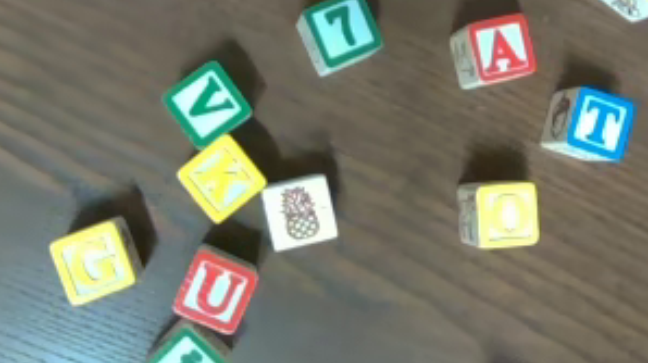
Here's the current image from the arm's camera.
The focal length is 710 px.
Guess how far point (457, 253) is from the lens.
~14.5 inches
Estimate the real-world distance between the yellow cube near (96, 259) and point (457, 253).
~7.0 inches
Checking: how far is point (551, 159) from point (296, 148)?
~5.3 inches
In this picture, how far from the camera is the yellow cube near (96, 259)?
~12.4 inches
Tell me the distance from the viewpoint to point (175, 181).
~13.7 inches
If I drew a straight line from point (594, 96) to point (31, 20), how long would it be?
~10.8 inches
